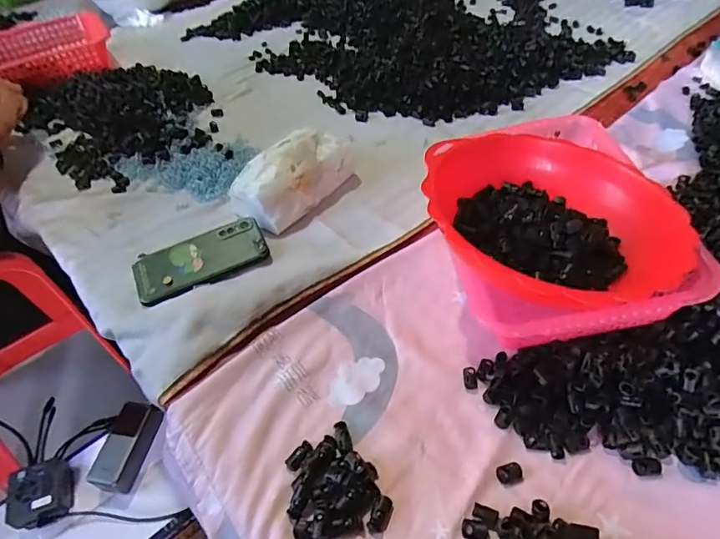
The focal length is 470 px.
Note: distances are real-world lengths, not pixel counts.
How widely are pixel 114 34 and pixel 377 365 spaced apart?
106.1cm

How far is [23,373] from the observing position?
1.021 metres

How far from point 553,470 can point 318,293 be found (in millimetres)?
292

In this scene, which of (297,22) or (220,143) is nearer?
(220,143)

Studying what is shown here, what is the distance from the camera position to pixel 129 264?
1.921 feet

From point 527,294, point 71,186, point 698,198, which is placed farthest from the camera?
point 71,186

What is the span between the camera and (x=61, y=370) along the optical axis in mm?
1070

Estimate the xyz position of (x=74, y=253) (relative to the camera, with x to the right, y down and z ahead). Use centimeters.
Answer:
(-37.9, -2.2, 62.7)

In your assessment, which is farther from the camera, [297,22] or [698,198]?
[297,22]

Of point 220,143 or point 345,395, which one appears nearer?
point 345,395

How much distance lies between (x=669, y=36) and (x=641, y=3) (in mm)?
177

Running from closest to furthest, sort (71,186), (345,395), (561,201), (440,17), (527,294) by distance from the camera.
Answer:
(527,294) → (345,395) → (561,201) → (71,186) → (440,17)

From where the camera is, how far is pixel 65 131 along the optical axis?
813mm

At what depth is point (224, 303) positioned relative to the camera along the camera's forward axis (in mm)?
512

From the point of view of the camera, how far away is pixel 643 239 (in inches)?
18.43

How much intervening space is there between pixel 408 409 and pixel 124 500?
0.549 meters

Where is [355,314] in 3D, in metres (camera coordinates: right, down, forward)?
(-0.005, 0.050, 0.527)

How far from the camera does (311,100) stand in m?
0.852

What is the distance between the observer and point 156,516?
0.711 metres

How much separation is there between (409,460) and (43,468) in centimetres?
61.5

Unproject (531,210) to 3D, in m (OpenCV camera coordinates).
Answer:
(0.176, -0.060, 0.483)

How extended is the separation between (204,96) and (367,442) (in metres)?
0.718

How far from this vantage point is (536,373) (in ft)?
1.413
